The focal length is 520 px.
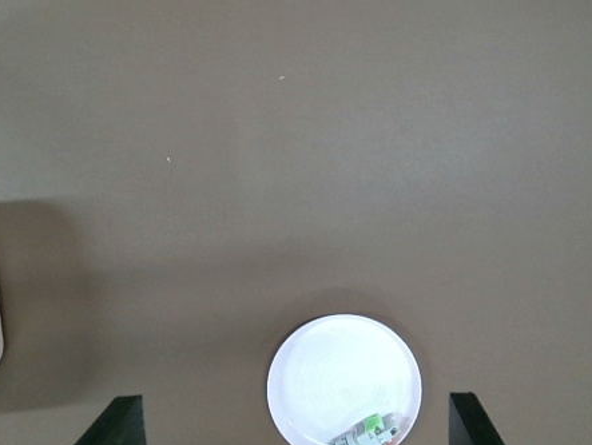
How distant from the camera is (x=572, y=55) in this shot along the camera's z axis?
23.20 inches

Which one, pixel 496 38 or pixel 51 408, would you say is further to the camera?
pixel 51 408

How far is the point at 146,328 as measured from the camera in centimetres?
64.6

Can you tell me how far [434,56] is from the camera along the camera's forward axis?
1.976 feet

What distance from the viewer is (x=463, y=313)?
616 mm

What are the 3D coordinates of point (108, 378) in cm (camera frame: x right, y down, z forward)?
(-22.9, 19.3, 65.3)

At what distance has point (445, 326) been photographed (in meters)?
0.618

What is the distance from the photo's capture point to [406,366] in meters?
0.616

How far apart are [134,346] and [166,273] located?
0.327ft

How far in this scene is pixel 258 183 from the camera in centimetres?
62.6

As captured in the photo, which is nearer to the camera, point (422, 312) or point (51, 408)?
point (422, 312)

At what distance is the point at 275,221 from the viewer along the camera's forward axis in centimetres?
62.7

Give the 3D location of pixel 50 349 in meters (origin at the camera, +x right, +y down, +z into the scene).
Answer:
(-0.302, 0.156, 0.657)

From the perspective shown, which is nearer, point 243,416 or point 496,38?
point 496,38

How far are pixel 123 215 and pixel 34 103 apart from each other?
0.174 metres

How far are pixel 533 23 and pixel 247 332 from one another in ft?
1.657

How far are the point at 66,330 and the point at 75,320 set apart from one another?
18 millimetres

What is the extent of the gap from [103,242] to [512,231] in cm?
49.5

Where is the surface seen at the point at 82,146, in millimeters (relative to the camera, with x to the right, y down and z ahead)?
(-258, -92, 640)

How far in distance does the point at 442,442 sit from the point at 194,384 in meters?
0.314

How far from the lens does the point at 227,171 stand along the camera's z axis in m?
0.628
